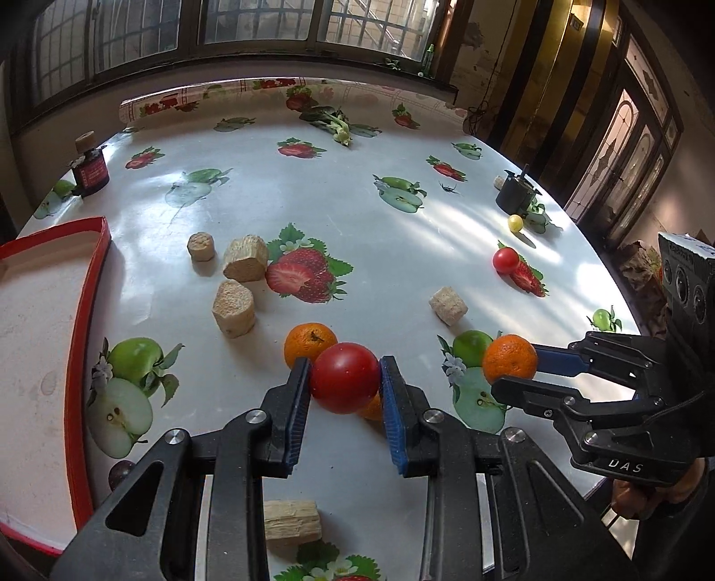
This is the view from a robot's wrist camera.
is the leafy vegetable near column 333, row 123 further away than 9 inches from cam
Answer in JSON.
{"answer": true}
The surface at column 324, row 448 and the red tomato near column 345, row 376: distance (inches)? Answer in JSON.
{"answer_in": 2.9}
What distance separates the leafy vegetable near column 333, row 123 from the surface at column 452, row 436 (inches)? Answer in JSON.
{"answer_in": 20.9}
In this picture, how far from the camera is the red tomato near column 345, row 376 (inches)? Answer in JSON.
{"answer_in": 4.2}
Distance of the surface at column 502, row 196 from the lens (inches)? Answer in JSON.
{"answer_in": 15.5}
What's the z-distance of the surface at column 243, row 190 from the camera (inches)? Answer in JSON.
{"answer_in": 11.7}
